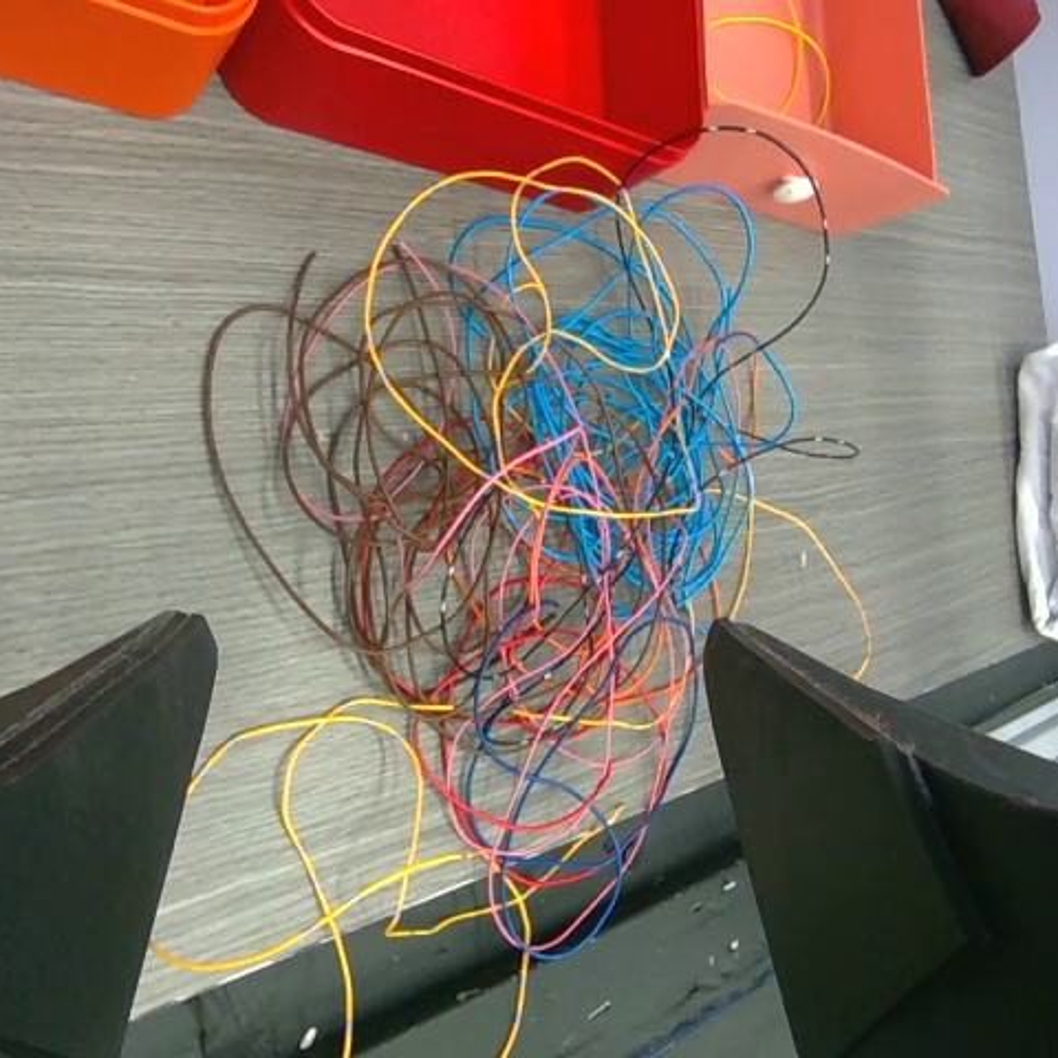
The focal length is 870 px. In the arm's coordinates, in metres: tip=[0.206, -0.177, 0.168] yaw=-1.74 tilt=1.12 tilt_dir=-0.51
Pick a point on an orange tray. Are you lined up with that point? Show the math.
Orange tray: pixel (144, 56)
Where the gripper would land, going straight down: (181, 645)
Offset right in the image ≈ -0.032 m
Offset up in the image ≈ 0.167 m
Image right, in the arm's axes = (cos(yaw), sin(yaw)) = (cos(-1.74), sin(-1.74)) = (-0.168, -0.986)
Image up, in the arm's axes = (-sin(yaw), cos(yaw)) = (0.986, -0.168)
Move = offset right · image right + offset up · image up = -0.032 · (-0.168, -0.986) + 0.167 · (0.986, -0.168) = (0.170, 0.003) m
New position = tip + move = (0.206, -0.177) + (0.170, 0.003) = (0.376, -0.174) m
Distance to move = √(0.170² + 0.003²) = 0.170 m
Lined up (within 0.02 m)? 0.170 ≥ 0.02, so no
